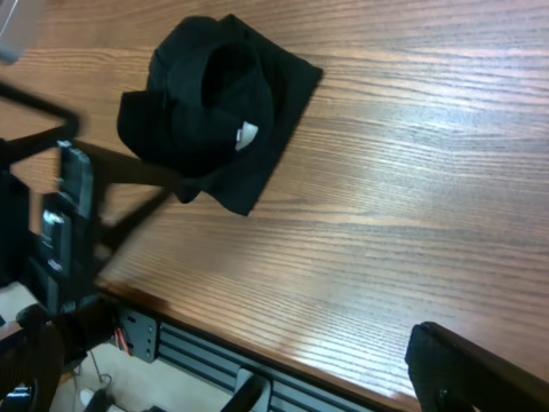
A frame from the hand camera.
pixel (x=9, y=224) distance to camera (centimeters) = 13.0
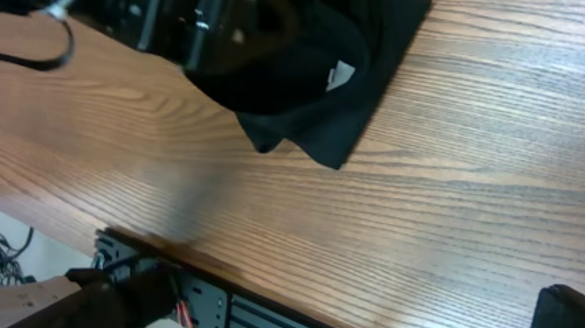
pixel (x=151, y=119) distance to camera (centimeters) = 60.1
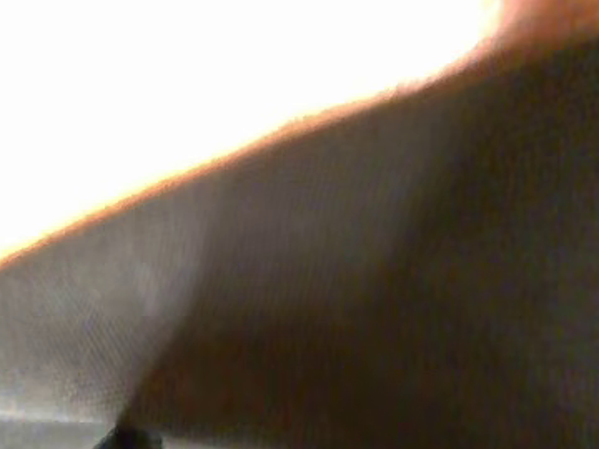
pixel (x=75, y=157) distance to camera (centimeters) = 9.7
